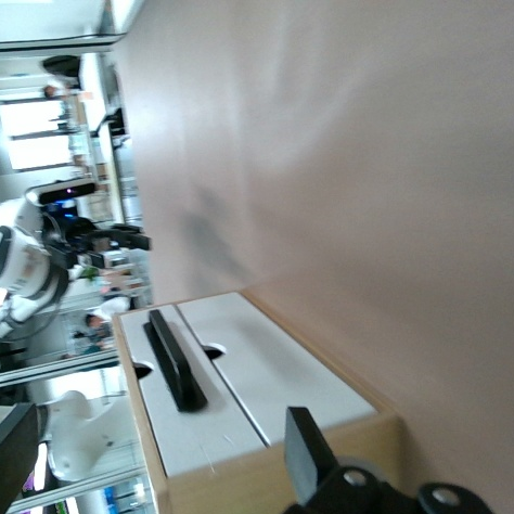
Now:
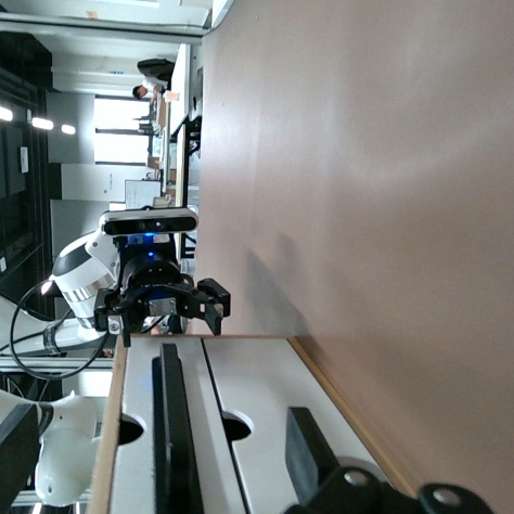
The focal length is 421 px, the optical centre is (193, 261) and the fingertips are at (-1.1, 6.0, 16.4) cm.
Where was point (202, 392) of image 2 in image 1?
[184, 337]
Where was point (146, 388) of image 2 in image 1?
[145, 343]
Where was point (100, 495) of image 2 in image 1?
[138, 405]
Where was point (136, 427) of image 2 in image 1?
[145, 369]
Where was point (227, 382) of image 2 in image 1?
[200, 327]
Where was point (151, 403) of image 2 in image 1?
[151, 351]
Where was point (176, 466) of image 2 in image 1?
[183, 374]
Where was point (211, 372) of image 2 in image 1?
[188, 324]
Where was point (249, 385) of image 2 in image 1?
[217, 326]
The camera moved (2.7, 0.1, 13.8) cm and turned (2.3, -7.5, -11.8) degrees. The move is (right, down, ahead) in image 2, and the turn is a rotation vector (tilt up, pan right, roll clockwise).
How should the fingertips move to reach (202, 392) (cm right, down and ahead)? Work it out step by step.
Match in image 1: (184, 337)
Lens distortion: small
Corrected for the turn = (184, 337) rotated by (-2.3, 7.5, 11.8) degrees = (222, 357)
Shift in y = 357 - 392 = -35 px
Pixels from centre = 357 - 261 = 96 px
Depth = (focal length * move down - pixels from centre * move ahead) / shift = (421 * 0.1 - 96 * 13.8) / (-35) = (42.1 - 1324.8) / (-35) = -1282.7 / (-35) = 36.6 cm
Right of the camera = (x - centre x) * depth / focal length = (202 - 193) * 36.6 / 421 = 0.8 cm
Down from the camera = (y - centre y) * depth / focal length = (392 - 261) * 36.6 / 421 = 11.4 cm
From the fingertips = (right, down, depth) - fingertips = (0.8, 11.4, 36.6) - (-1.1, 6.0, 16.4) = (1.9, 5.4, 20.2) cm
Would the fingertips close on that exact spot? no
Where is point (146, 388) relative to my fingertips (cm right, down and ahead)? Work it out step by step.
Match in image 1: (145, 343)
Lens distortion: small
Corrected for the turn = (145, 343) rotated by (-2.3, 7.5, 11.8) degrees = (182, 354)
Shift in x = 182 - 146 = 36 px
Pixels from centre = 182 - 193 = -11 px
Depth = (focal length * move right - pixels from centre * move ahead) / shift = (421 * 2.7 - (-11) * 13.8) / 36 = (1136.7 - (-151.8)) / 36 = 1288.5 / 36 = 35.8 cm
Right of the camera = (x - centre x) * depth / focal length = (146 - 193) * 35.8 / 421 = -4.0 cm
Down from the camera = (y - centre y) * depth / focal length = (388 - 261) * 35.8 / 421 = 10.8 cm
From the fingertips = (right, down, depth) - fingertips = (-4.0, 10.8, 35.8) - (-1.1, 6.0, 16.4) = (-2.9, 4.8, 19.4) cm
Would the fingertips close on that exact spot? no
